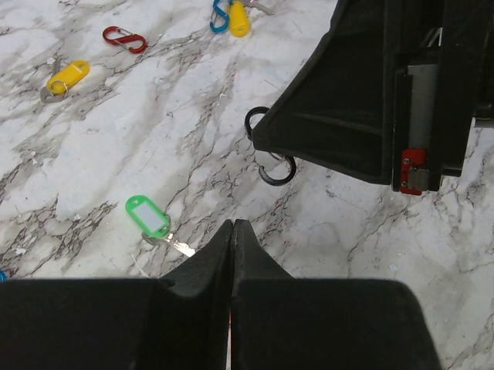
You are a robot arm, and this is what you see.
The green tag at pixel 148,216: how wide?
2.3 cm

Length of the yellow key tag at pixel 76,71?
4.8 cm

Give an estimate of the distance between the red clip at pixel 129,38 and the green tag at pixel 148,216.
20.5 cm

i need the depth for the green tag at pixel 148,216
27.1 cm

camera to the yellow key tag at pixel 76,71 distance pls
32.0 cm

